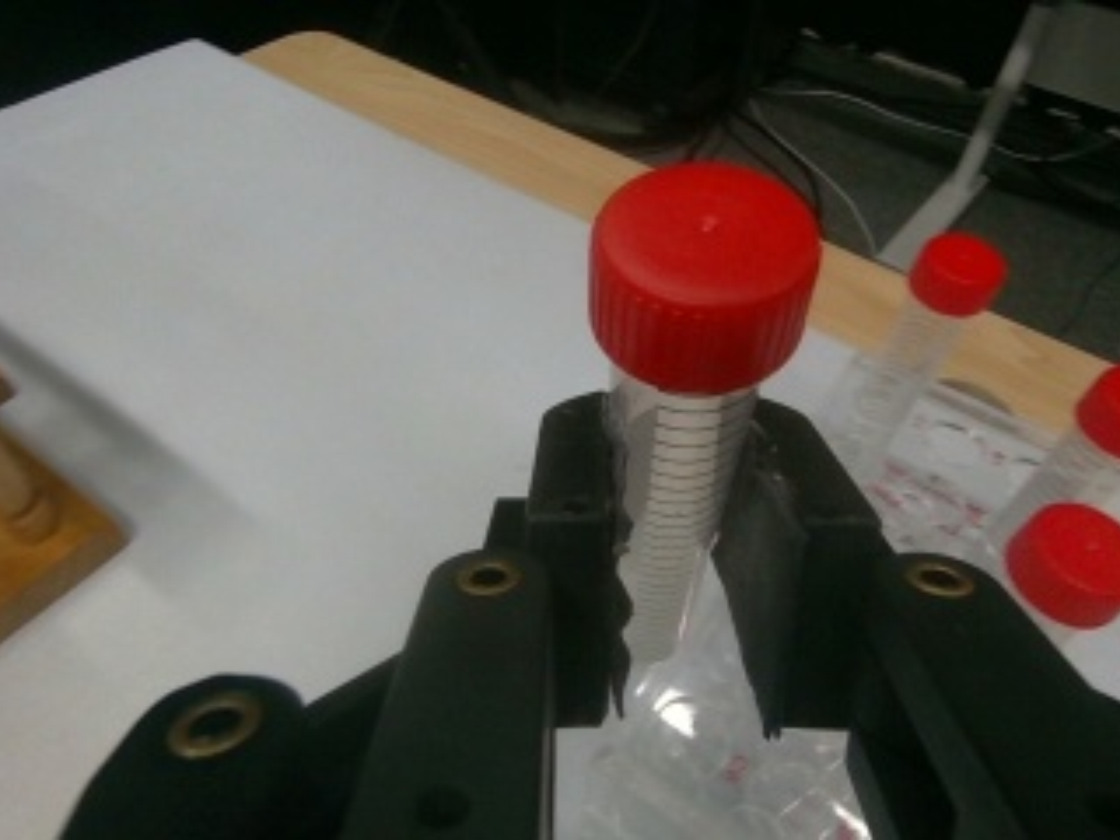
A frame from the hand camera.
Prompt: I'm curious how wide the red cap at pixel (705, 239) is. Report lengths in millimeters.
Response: 16 mm.

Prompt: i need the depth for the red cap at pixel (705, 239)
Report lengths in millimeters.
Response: 55 mm.

